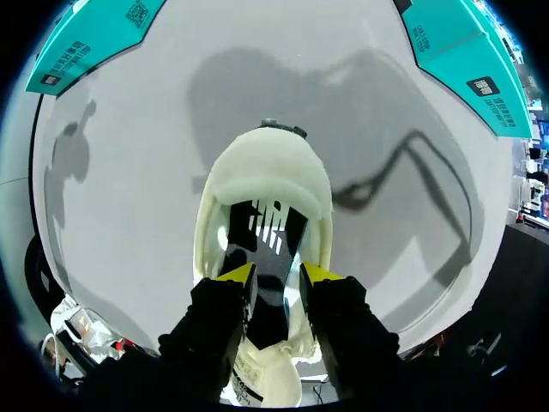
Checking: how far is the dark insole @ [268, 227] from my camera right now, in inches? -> 5.6 in.
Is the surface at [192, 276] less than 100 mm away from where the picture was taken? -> no
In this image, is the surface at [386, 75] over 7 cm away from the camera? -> yes
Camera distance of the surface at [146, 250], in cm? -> The surface at [146, 250] sits about 18.3 cm away.
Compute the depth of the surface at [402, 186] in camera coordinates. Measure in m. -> Close to 0.180 m.
